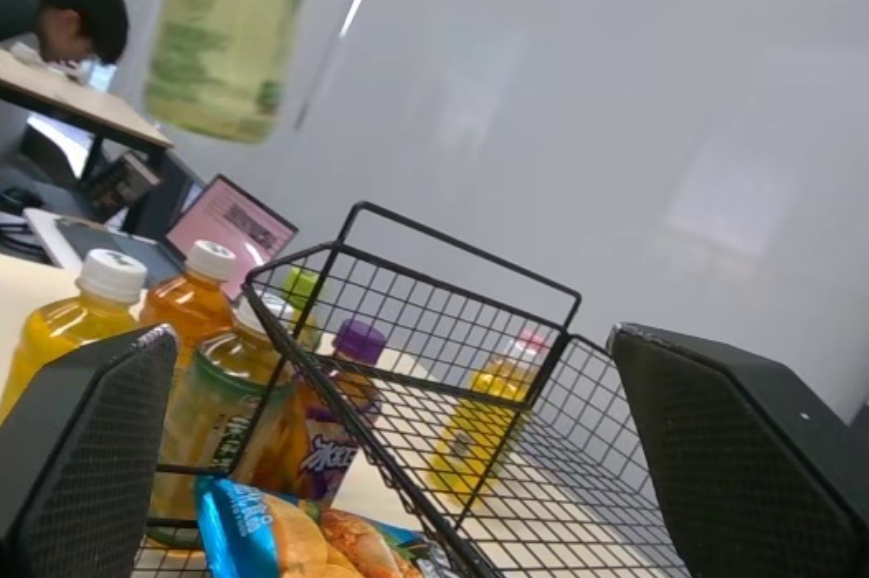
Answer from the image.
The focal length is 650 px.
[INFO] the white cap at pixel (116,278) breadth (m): 0.03
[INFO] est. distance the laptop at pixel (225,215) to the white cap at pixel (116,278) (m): 1.15
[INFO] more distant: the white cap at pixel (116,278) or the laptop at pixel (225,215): laptop
